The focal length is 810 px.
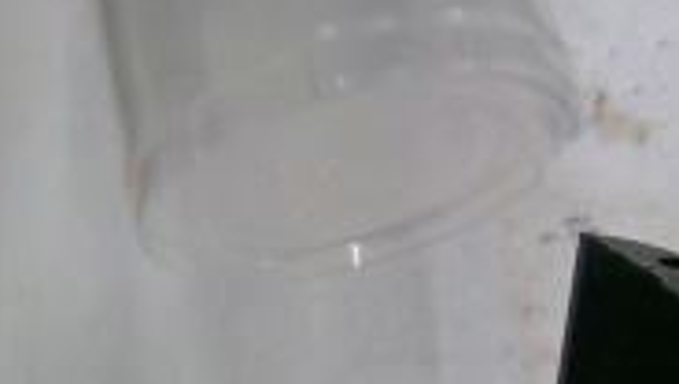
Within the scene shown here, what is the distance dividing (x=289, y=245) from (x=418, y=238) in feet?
0.10

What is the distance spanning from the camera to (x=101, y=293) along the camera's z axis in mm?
174

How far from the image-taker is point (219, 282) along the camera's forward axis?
183 millimetres

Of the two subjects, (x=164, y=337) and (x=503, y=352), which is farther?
(x=503, y=352)

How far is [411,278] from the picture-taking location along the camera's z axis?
0.20m

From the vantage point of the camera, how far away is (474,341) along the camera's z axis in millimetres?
198

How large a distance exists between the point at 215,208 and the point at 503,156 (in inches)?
2.88

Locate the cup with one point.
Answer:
(330, 42)

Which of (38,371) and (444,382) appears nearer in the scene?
(38,371)

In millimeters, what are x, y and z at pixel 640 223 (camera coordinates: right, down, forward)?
(74, 8, 220)

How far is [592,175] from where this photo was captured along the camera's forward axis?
220 millimetres

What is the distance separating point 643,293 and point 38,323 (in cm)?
12.4

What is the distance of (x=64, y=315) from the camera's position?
6.71 inches

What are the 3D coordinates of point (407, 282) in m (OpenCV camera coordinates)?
(0.015, 0.022, 0.197)

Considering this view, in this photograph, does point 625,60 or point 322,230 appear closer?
point 322,230

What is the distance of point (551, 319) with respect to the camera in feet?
0.67

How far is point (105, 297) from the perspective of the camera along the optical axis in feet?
0.57

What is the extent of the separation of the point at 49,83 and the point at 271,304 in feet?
0.24
